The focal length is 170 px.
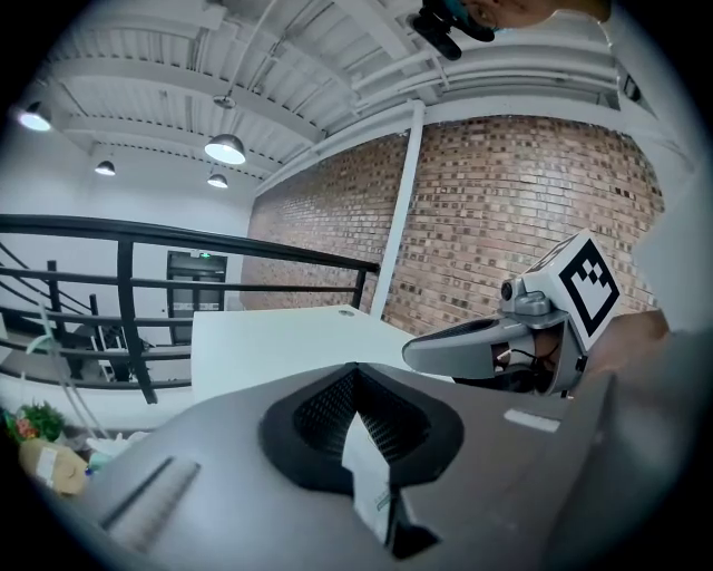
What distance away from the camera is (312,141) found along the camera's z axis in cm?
219.8

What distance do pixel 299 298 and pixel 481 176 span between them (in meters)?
2.44

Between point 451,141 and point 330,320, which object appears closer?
point 330,320

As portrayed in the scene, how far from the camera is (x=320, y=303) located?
2.00 m

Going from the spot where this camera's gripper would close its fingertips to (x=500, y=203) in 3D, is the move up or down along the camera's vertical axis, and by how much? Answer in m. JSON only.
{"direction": "up", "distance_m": 0.580}

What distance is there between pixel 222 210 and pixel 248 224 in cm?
100.6

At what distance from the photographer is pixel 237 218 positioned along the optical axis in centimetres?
465.9

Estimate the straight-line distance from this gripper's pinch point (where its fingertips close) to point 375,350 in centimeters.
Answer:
34.0

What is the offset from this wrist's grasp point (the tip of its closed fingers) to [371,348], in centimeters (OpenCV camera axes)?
(3.0, 12.1, 32.3)

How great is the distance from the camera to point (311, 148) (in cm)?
219.1

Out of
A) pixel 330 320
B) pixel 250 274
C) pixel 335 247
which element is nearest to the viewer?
pixel 330 320

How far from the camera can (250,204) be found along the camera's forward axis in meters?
4.79

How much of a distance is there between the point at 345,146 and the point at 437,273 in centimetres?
205.5

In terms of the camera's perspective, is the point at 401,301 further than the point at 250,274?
No

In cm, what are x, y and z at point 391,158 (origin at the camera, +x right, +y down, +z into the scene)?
(34.1, -123.5, 143.4)

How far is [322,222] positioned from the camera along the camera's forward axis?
209.2 cm

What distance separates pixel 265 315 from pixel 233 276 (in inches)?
245.92

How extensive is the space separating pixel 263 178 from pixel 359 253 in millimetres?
5325

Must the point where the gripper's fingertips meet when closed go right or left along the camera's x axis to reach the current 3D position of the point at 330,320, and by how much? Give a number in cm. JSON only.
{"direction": "left", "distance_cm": 10.0}

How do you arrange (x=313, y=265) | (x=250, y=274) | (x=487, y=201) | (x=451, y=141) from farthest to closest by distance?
(x=250, y=274) > (x=313, y=265) > (x=451, y=141) > (x=487, y=201)

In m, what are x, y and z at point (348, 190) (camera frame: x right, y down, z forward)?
(-0.105, -1.085, 1.813)

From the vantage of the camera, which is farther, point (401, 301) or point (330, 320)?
point (401, 301)

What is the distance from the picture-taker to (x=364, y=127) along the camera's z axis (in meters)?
1.56

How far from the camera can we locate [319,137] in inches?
88.65

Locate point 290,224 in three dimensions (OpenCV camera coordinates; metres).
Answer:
(-1.169, -1.025, 2.746)

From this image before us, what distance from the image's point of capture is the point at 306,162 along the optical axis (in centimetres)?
255.2

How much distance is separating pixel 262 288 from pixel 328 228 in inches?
54.28
